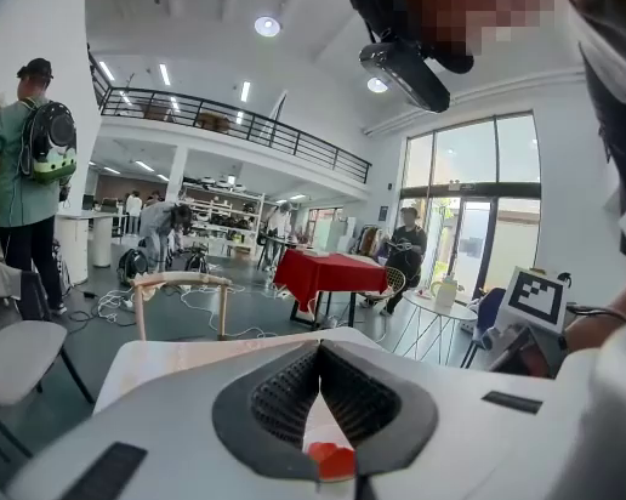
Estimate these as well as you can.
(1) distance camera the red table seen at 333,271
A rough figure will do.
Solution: about 1.31 metres
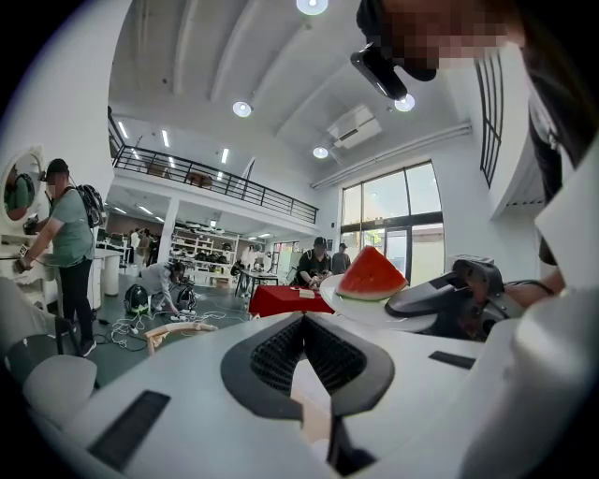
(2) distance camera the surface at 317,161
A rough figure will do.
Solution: about 5.71 metres
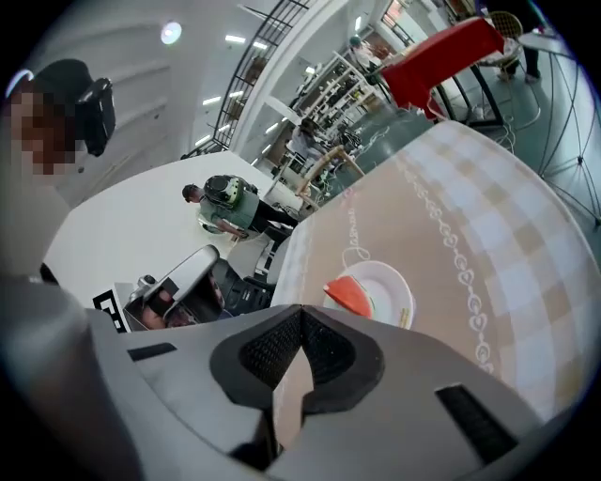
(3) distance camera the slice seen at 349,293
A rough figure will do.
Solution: about 0.18 metres
